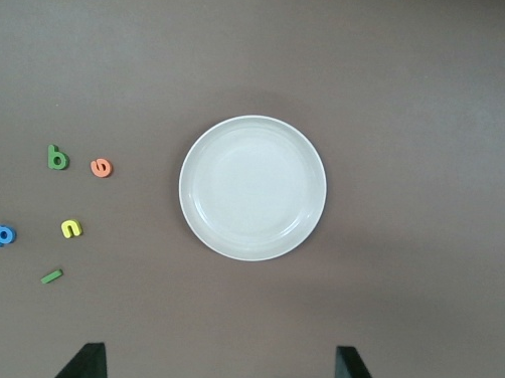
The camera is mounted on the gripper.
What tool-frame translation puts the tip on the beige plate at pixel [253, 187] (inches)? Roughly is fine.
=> 1 to the right, 2 up and 15 forward
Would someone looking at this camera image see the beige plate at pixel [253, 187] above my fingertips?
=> yes
